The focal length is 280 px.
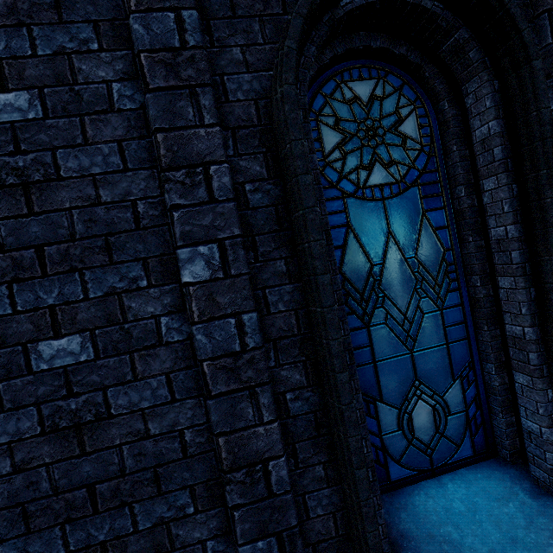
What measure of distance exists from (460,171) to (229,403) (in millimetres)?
2645

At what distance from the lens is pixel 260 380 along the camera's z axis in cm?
179

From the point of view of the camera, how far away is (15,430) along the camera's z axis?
5.42 feet

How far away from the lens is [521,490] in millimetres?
2250

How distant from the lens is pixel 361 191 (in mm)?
2387

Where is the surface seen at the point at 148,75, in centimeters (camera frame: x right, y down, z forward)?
(-79, -123, 170)

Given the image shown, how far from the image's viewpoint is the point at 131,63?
175 centimetres

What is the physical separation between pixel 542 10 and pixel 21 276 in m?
4.14

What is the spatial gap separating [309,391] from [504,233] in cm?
191

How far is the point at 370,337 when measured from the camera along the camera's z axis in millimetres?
2396

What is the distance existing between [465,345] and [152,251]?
108 inches

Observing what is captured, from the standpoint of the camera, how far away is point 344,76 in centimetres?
237

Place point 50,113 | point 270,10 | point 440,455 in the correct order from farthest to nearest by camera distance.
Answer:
point 440,455
point 270,10
point 50,113

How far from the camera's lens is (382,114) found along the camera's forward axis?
2416 millimetres

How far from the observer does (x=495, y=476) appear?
239 centimetres

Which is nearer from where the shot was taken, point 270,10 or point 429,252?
point 270,10

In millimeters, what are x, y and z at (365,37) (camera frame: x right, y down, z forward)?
(737, -1969, 2279)

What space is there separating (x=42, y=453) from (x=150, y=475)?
0.65 meters

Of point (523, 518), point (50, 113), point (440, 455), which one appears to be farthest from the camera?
point (440, 455)

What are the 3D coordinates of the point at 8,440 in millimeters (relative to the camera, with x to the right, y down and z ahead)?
(-1599, 976, 1647)

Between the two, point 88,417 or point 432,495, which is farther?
point 432,495

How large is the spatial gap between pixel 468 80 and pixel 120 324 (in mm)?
3104

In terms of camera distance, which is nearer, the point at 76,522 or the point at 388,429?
the point at 76,522
